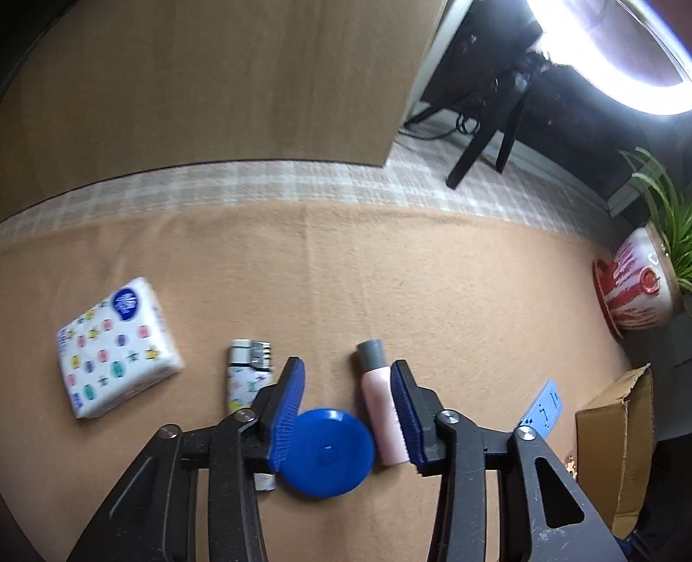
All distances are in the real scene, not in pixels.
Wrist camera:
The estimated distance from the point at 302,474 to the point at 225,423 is 6.6 cm.
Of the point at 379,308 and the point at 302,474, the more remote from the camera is the point at 379,308.
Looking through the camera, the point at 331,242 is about 18.3 cm away.
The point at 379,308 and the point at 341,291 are 2.7 cm apart.
